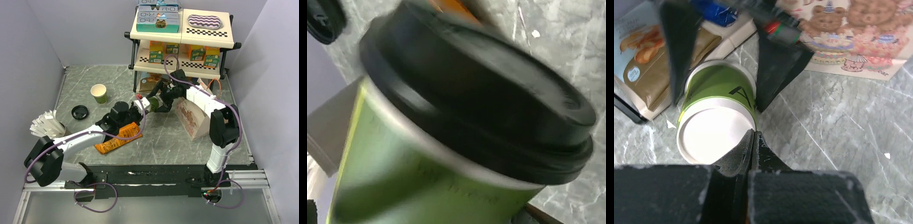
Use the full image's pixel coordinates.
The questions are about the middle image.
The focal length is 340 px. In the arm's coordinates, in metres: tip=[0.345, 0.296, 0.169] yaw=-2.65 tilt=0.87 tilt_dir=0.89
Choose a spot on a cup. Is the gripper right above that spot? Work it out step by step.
Cup: pixel (422, 207)
Where the gripper would land: (416, 203)
Gap right in the image ~ 0.013 m
Gap up in the image ~ 0.041 m
Image right, in the arm's axes = (cos(yaw), sin(yaw)) = (cos(-2.65), sin(-2.65)) = (-0.882, -0.472)
Image up, in the arm's axes = (-sin(yaw), cos(yaw)) = (0.472, -0.882)
Move = gap right * image right + gap up * image up = 0.013 * (-0.882, -0.472) + 0.041 * (0.472, -0.882) = (0.008, -0.042) m
Goal = tip + move = (0.345, 0.296) + (0.008, -0.042) = (0.353, 0.254) m
Length of the move = sqrt(0.008**2 + (-0.042)**2) = 0.043 m
Lined up (within 0.02 m)? 0.043 >= 0.02, so no
